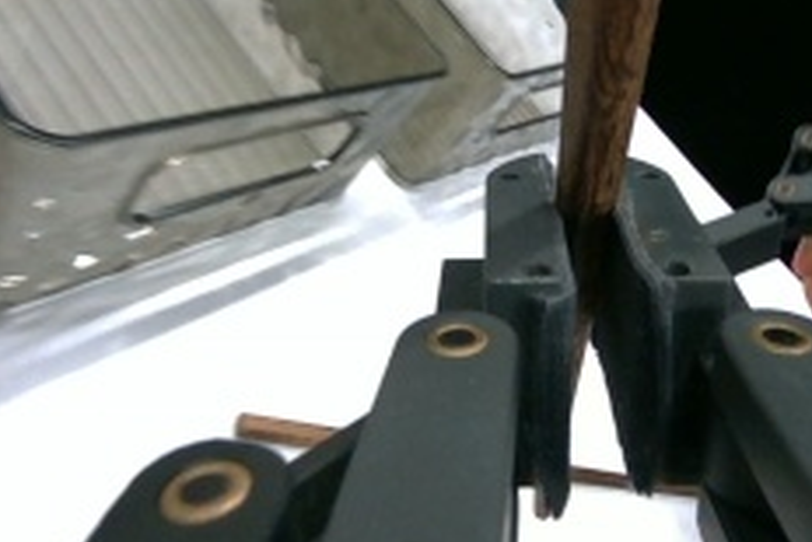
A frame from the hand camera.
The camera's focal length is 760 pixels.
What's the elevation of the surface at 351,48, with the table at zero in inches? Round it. Its height is 2 inches.
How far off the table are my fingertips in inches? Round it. I'd estimate 6 inches.
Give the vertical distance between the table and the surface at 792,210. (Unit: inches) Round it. Its height is 5 inches.
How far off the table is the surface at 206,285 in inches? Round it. Its height is 0 inches.
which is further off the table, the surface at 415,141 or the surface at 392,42 The surface at 392,42 is higher.
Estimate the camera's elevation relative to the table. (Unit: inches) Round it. The camera is at 8 inches.
